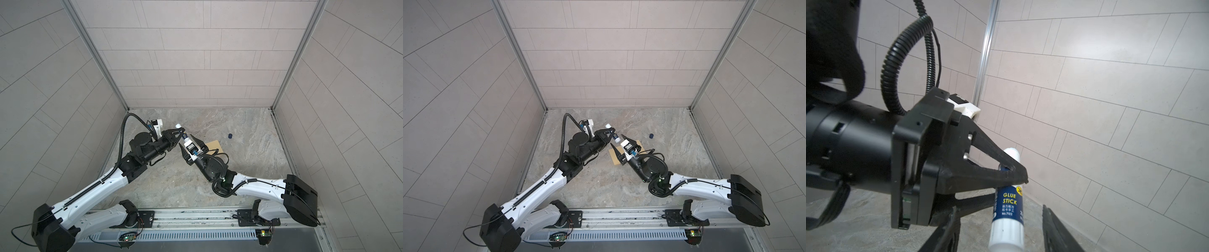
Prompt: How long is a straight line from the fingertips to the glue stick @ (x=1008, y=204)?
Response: Around 2.0 cm

